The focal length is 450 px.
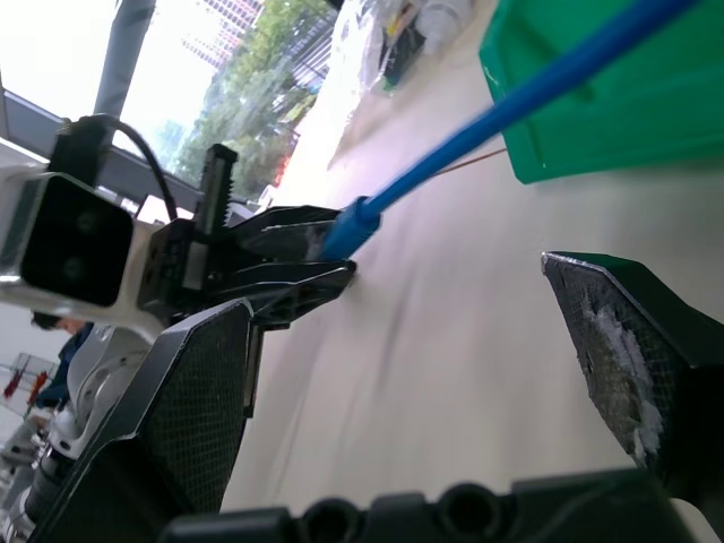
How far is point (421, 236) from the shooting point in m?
0.296

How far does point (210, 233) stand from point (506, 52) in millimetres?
154

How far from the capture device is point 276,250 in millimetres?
197

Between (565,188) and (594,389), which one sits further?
(565,188)

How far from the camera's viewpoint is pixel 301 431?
296mm

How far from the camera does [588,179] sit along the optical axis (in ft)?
0.674

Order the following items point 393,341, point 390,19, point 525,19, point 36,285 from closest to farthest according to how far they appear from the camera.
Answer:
point 36,285, point 525,19, point 393,341, point 390,19

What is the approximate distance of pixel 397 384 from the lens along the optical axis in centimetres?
24.6

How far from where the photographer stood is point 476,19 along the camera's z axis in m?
0.414

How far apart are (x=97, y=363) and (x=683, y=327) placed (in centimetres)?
26.9

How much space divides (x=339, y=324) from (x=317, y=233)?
0.484ft

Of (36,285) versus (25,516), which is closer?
(36,285)

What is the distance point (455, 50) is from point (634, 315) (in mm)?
418

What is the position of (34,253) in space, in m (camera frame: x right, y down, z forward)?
(-0.108, -0.006, 0.148)

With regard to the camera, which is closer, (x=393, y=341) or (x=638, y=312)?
(x=638, y=312)

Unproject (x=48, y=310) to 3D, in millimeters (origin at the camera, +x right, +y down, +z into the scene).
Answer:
(-114, 14, 163)

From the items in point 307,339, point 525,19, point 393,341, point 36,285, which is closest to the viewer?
point 36,285

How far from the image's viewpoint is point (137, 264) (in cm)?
19.0

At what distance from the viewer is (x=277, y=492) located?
283 millimetres

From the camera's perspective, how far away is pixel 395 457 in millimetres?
221

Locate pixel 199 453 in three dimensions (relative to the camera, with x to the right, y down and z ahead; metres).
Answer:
(-0.025, 0.029, 0.071)

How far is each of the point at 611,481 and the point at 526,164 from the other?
20.0cm

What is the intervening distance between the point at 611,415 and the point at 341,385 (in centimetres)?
22.1
